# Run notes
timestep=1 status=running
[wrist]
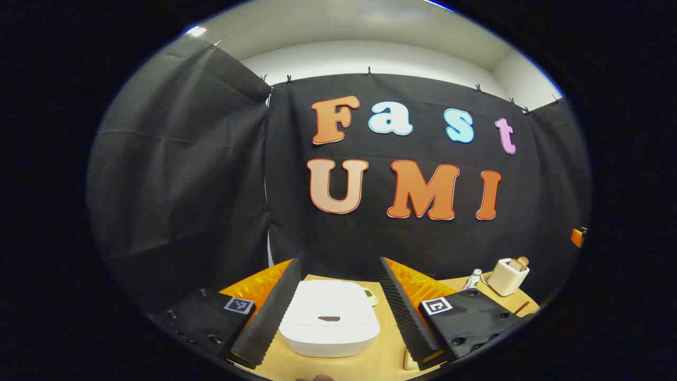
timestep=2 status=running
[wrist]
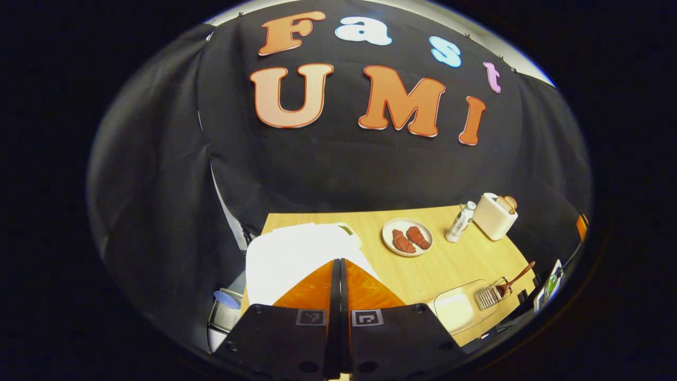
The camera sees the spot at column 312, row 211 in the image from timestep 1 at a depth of 91.0 centimeters.
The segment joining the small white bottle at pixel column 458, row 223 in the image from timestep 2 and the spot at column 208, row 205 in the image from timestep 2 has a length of 107.9 centimeters.
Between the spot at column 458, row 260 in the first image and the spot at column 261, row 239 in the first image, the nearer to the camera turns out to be the spot at column 458, row 260 in the first image.
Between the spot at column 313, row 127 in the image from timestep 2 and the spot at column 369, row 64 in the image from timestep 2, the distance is 35.2 centimeters.
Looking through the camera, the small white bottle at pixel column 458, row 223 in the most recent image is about 47.0 centimeters away.
